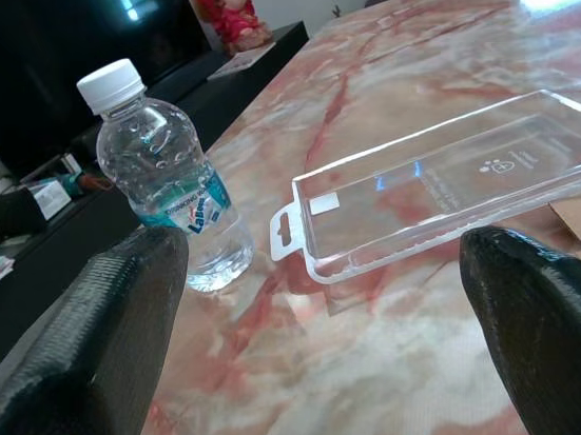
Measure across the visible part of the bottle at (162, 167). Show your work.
Real span ≈ 13.0 cm
Opposite edges: (92, 74), (241, 271)
Span in the image = sqrt((241 - 92)^2 + (271 - 74)^2) = 247 px
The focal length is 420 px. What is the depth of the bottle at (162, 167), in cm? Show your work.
Depth = focal length * real span / span in the image = 420 * 13.0 / 247 = 22.1 cm
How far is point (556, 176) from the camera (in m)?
0.208
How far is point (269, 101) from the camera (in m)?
0.511
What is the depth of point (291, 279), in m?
0.228
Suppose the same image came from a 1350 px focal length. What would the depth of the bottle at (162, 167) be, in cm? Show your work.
Depth = focal length * real span / span in the image = 1350 * 13.0 / 247 = 71.1 cm
